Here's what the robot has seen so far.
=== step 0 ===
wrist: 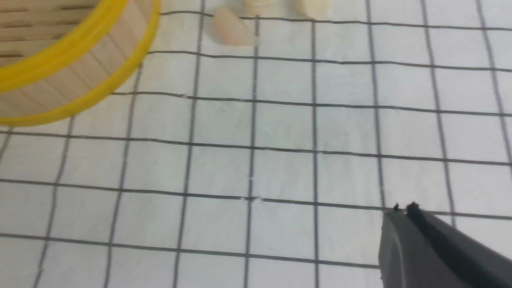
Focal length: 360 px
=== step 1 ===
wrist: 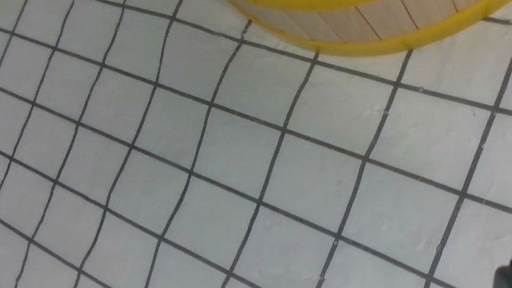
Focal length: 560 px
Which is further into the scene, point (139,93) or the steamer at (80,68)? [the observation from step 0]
Point (139,93).
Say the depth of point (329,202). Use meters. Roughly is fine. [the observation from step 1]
Around 0.27 m.
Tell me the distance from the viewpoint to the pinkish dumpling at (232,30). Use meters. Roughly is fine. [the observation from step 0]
Around 0.32 m.
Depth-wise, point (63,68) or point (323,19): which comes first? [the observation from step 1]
Point (323,19).
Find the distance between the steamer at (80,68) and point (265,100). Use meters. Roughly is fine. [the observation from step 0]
Around 0.14 m.
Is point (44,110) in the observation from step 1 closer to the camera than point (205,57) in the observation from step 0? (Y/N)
N.
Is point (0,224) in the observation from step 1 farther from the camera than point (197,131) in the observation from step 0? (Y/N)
Y.
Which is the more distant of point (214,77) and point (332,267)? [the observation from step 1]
Point (214,77).
